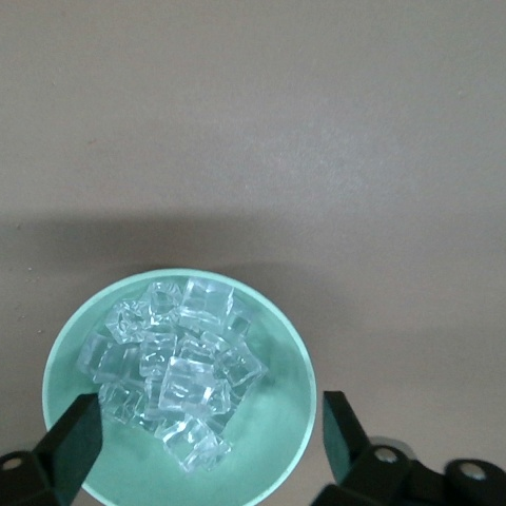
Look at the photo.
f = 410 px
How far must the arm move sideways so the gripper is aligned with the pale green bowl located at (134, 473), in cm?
For the pale green bowl located at (134, 473): 4.8 centimetres left.
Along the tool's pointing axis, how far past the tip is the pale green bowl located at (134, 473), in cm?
5.9 centimetres forward.
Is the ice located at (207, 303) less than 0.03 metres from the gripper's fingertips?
No
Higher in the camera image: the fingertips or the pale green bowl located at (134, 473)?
In the camera image, the fingertips appear higher than the pale green bowl located at (134, 473).
